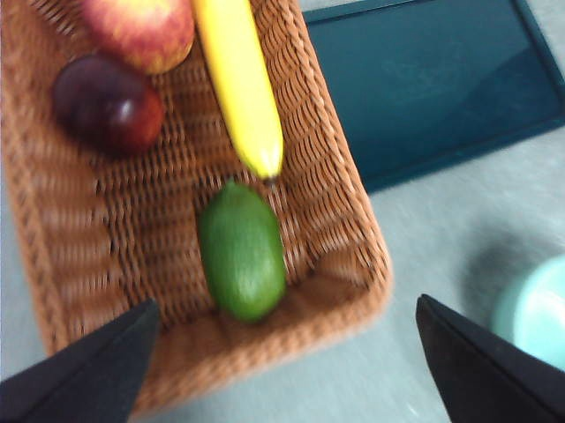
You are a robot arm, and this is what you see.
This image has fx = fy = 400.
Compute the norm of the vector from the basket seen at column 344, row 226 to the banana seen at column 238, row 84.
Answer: approx. 117 millimeters
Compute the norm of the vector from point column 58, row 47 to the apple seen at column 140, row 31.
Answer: approx. 85 millimeters
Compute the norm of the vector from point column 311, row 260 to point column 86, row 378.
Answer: approx. 216 millimeters
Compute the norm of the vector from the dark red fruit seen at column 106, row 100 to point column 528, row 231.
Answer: approx. 333 millimeters
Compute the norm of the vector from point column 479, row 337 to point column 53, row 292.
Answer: approx. 205 millimeters
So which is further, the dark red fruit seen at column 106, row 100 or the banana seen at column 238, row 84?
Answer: the banana
